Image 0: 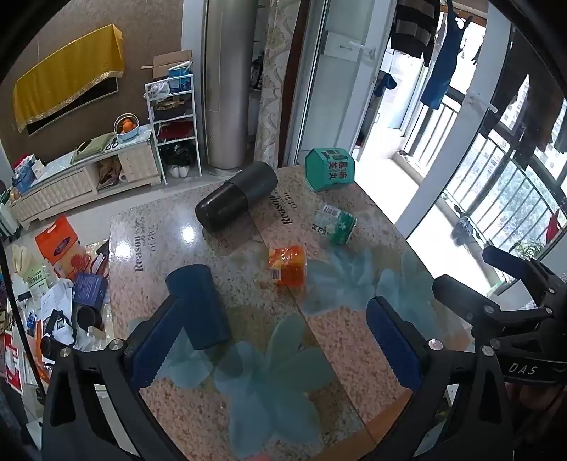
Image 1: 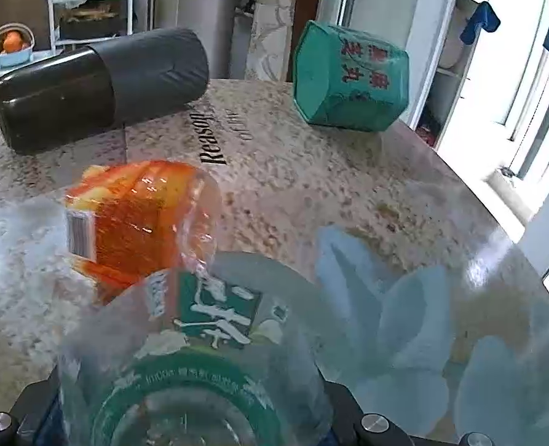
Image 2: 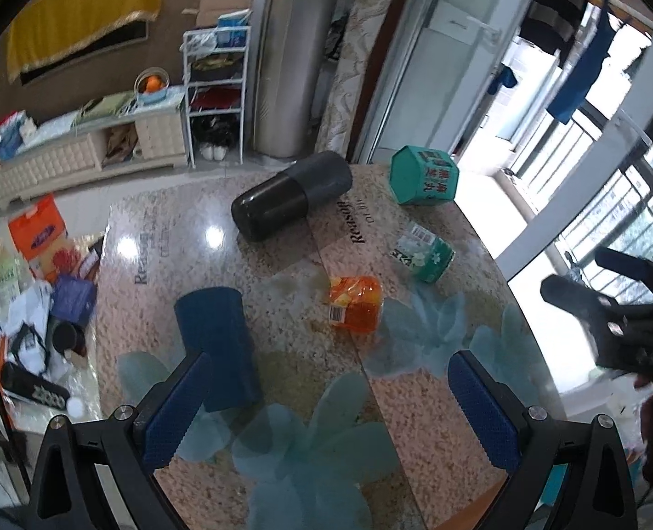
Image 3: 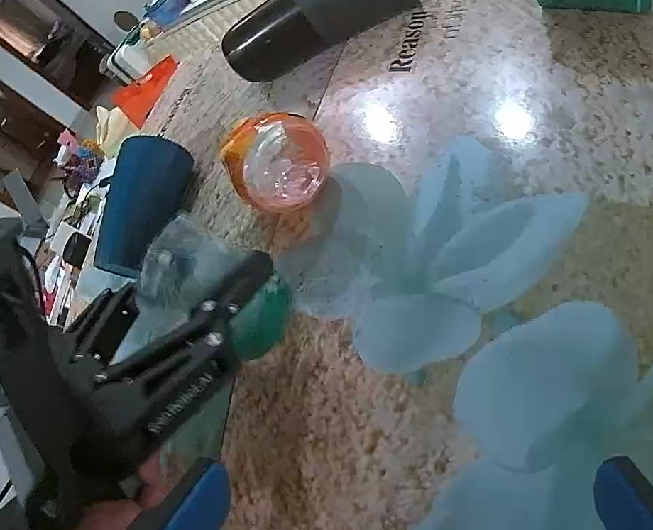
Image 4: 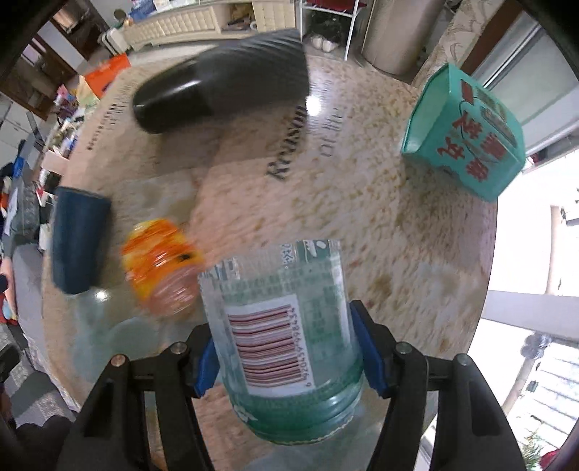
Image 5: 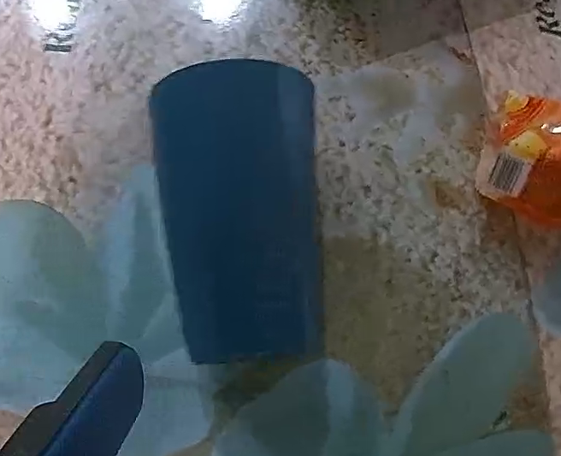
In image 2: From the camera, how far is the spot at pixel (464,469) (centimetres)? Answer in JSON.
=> {"result_cm": 25.6}
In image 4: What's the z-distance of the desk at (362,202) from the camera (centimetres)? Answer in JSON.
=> {"result_cm": 17.8}
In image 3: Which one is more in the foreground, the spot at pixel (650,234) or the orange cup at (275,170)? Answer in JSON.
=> {"result": "spot at pixel (650,234)"}
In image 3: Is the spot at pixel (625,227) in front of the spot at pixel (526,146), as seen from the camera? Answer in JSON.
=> {"result": true}
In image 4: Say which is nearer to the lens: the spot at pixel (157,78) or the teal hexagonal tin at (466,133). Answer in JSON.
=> {"result": "teal hexagonal tin at (466,133)"}
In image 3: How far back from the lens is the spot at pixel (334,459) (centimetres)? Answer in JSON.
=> {"result_cm": 21.8}
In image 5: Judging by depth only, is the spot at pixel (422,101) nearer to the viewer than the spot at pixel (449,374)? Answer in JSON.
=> {"result": false}
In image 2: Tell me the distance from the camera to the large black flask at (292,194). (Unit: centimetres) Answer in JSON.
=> {"result_cm": 36.3}
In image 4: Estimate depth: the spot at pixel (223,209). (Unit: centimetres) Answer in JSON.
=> {"result_cm": 18.4}
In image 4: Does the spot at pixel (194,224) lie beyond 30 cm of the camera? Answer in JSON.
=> {"result": false}
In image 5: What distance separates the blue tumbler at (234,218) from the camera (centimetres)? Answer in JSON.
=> {"result_cm": 19.6}
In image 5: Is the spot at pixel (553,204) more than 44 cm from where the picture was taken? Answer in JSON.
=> {"result": false}
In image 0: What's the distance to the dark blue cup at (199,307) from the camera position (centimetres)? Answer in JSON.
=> {"result_cm": 27.1}
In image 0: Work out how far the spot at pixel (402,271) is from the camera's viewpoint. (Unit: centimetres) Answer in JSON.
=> {"result_cm": 42.1}
